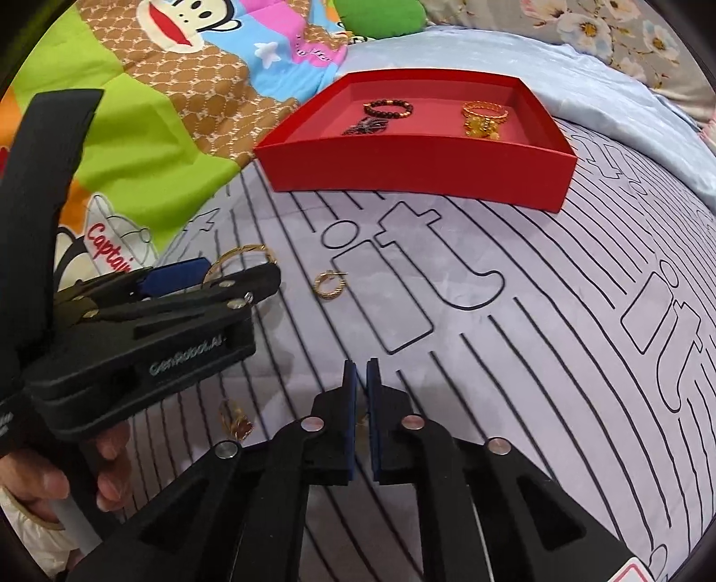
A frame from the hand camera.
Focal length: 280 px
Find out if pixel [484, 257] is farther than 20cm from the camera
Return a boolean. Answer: False
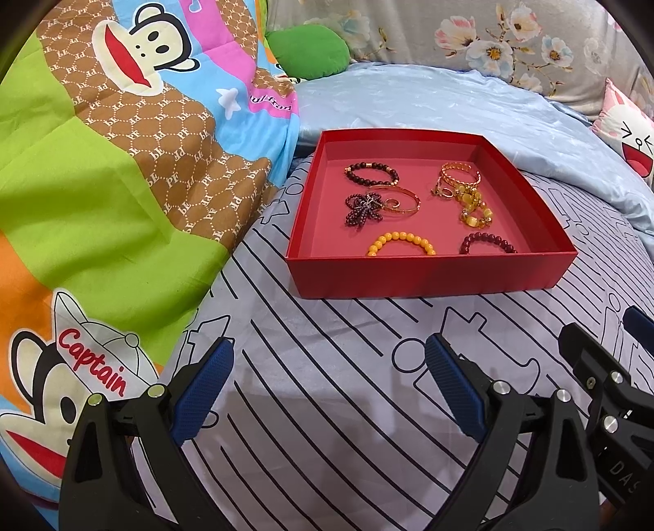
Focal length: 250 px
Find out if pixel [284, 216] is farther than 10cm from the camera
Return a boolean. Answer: True
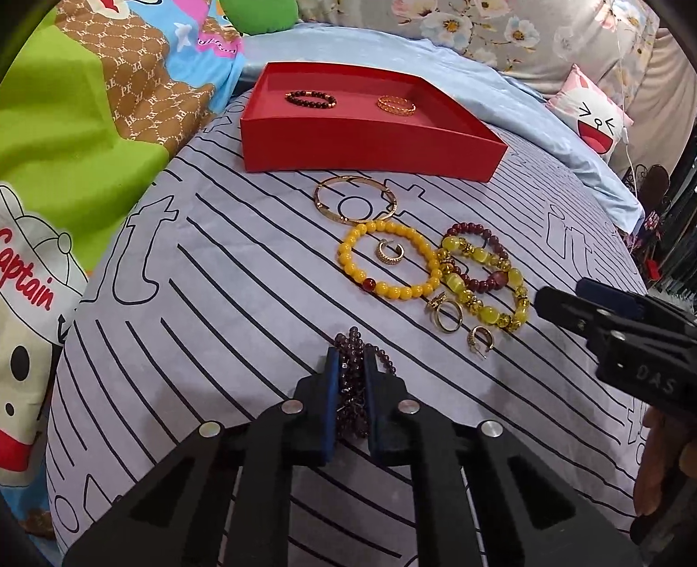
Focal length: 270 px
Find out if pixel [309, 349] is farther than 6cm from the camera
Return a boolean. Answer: True
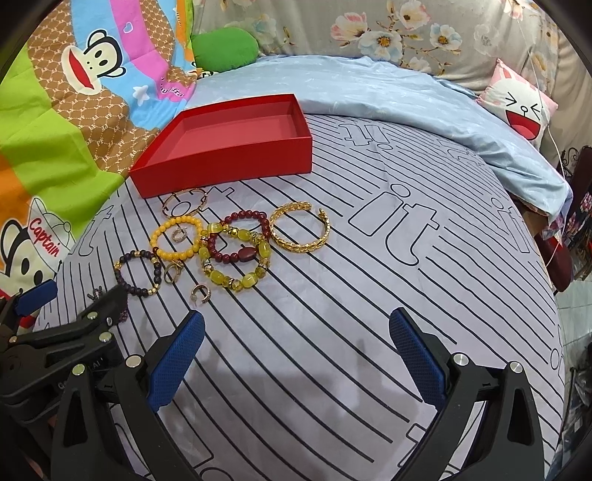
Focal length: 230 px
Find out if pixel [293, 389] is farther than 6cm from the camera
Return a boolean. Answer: True
